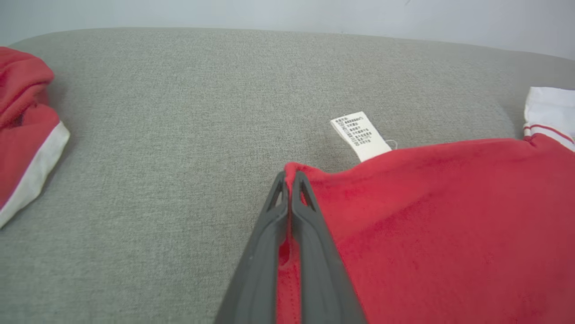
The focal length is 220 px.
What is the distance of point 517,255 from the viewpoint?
13.9cm

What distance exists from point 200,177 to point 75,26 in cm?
47.3

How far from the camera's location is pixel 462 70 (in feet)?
0.86

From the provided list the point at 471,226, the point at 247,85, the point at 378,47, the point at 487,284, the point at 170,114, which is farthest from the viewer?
the point at 378,47

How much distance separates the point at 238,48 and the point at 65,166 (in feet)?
0.62

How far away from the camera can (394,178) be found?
0.475 feet

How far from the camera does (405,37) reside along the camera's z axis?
485 millimetres

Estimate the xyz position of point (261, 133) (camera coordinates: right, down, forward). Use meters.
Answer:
(-0.019, -0.017, 0.175)

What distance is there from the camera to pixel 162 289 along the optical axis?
118mm

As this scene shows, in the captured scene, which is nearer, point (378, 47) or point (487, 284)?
point (487, 284)

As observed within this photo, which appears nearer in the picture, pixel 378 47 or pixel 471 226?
pixel 471 226

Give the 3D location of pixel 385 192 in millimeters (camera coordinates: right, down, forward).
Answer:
(64, 24, 141)

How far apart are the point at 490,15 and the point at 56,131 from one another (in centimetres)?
74.5

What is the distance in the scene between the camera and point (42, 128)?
138 mm

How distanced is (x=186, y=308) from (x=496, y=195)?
0.738 ft

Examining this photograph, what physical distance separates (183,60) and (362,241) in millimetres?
230

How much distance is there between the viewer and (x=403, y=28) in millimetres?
467

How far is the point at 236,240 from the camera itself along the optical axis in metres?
0.13

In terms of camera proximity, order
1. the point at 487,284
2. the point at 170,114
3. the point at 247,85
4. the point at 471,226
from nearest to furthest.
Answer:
the point at 487,284 < the point at 471,226 < the point at 170,114 < the point at 247,85

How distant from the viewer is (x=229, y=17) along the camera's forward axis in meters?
0.41

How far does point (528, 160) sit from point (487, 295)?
13.7 cm

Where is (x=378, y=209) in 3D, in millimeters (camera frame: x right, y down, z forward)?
(59, 34, 139)

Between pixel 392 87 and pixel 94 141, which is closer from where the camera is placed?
pixel 94 141
